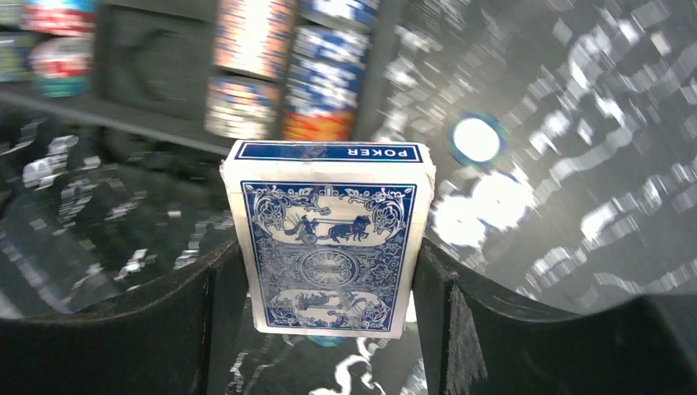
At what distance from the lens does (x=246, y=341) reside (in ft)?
1.067

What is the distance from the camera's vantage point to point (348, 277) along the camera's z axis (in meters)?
0.134

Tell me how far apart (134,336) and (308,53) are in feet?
0.621

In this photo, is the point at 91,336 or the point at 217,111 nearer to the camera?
the point at 91,336

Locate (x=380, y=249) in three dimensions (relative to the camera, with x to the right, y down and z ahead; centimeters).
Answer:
(1.1, 1.7, 12.5)

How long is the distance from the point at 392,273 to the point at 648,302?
99 millimetres

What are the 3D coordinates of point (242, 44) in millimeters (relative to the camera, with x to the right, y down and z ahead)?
(-65, -95, 216)

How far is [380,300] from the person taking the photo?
141 millimetres

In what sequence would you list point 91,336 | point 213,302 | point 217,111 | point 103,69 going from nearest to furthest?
1. point 91,336
2. point 213,302
3. point 217,111
4. point 103,69

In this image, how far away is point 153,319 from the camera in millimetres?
69

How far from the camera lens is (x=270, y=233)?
0.122 m

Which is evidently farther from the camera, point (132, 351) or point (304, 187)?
point (304, 187)

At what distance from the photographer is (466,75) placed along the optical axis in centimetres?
25.5

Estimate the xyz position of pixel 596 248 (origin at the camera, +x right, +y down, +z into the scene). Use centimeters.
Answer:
(17.6, 3.3, 25.2)

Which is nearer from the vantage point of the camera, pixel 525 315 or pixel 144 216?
pixel 525 315

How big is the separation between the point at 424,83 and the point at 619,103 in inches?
5.13

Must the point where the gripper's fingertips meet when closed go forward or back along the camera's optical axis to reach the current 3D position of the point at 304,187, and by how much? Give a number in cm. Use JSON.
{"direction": "back", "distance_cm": 3.9}

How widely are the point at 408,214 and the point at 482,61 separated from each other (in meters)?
0.187

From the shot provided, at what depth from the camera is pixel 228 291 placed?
0.373ft

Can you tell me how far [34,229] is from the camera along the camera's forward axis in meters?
0.366

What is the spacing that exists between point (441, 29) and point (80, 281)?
0.413 m

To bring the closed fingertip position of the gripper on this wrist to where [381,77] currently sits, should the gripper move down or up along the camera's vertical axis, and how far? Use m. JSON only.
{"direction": "up", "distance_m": 0.095}

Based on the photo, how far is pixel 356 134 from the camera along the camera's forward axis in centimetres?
22.6

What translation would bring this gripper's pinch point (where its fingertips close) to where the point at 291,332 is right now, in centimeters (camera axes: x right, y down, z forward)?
(-1.8, 4.1, 0.9)

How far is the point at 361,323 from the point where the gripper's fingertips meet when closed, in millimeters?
37

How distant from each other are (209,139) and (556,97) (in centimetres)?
24.3

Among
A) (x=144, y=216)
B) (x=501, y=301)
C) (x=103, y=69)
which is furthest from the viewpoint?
(x=144, y=216)
